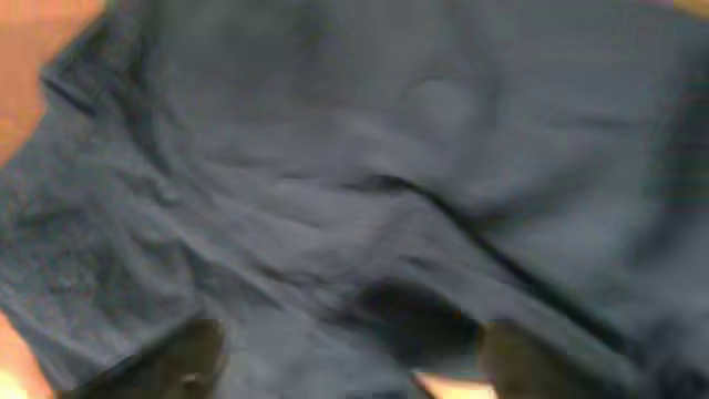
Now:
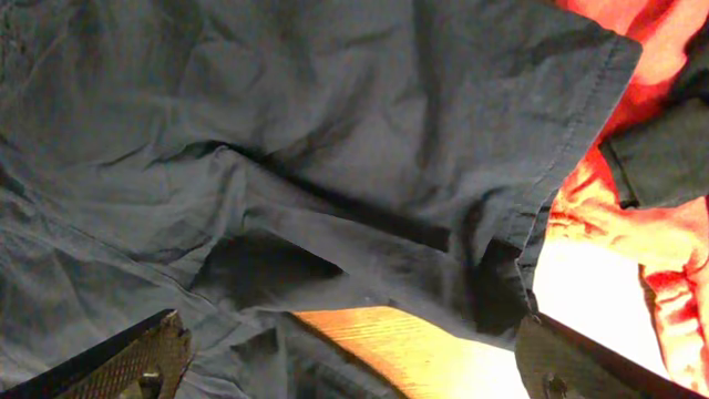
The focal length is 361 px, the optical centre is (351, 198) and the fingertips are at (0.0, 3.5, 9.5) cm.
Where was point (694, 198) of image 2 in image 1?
out of view
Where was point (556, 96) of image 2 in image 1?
out of view
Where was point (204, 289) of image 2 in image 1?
[338, 328]
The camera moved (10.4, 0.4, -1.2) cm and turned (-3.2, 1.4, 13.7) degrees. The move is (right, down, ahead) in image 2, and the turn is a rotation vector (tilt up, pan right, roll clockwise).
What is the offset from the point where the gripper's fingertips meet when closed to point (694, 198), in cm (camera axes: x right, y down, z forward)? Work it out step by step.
Match in image 1: out of view, so can't triangulate
Depth by eye ≈ 18.0 cm
Right of the camera ≈ 17.3 cm
Down from the camera ≈ 0.0 cm
Offset = (right, down, depth) - fingertips = (17.3, 0.0, 18.0) - (0.0, 3.5, 9.5) = (17.3, -3.5, 8.5) cm
If I closed now, would that point be between the fingertips? no
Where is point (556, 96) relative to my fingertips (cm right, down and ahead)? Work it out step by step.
Match in image 1: out of view, so can't triangulate
Depth by eye ≈ 19.2 cm
Right of the camera ≈ 11.1 cm
Down from the camera ≈ -5.5 cm
Offset = (right, down, depth) - fingertips = (11.1, -5.5, 19.2) - (0.0, 3.5, 9.5) = (11.1, -9.0, 9.7) cm
If I closed now, would that point be between the fingertips? no
